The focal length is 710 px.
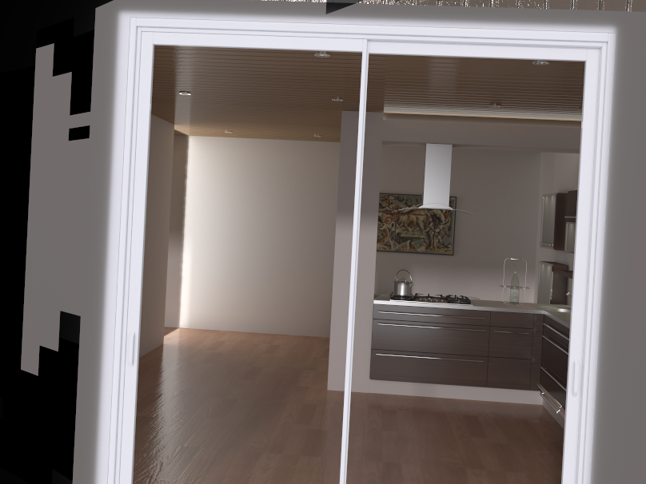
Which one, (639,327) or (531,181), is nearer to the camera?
(639,327)

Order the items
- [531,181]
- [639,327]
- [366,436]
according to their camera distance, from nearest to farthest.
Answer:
[639,327], [366,436], [531,181]

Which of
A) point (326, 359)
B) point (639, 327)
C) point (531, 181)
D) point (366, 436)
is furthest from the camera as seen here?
point (531, 181)

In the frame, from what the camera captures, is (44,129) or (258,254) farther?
(258,254)

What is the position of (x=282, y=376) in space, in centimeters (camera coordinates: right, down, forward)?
(-42, 139, 735)

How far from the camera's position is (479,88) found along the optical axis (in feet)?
17.4

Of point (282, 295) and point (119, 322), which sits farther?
point (282, 295)

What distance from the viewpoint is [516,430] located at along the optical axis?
588 centimetres

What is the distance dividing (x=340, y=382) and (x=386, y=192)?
3.56 metres

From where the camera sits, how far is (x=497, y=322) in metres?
6.67

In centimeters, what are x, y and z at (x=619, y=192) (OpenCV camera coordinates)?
(137, -23, 327)

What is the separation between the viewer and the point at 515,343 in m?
6.66

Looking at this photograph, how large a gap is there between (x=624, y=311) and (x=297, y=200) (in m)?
6.81

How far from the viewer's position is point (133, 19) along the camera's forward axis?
3422 mm

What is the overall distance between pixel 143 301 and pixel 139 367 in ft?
2.70

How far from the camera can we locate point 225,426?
18.2 ft

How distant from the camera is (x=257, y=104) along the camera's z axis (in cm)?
666

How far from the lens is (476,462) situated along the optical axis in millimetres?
5034

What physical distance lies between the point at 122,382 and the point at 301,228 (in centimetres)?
640

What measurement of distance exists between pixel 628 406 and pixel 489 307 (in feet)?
11.1

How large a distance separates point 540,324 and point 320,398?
217 centimetres

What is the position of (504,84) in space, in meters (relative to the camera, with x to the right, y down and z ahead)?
(1.31, -1.14, 5.09)

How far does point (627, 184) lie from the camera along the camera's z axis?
326cm
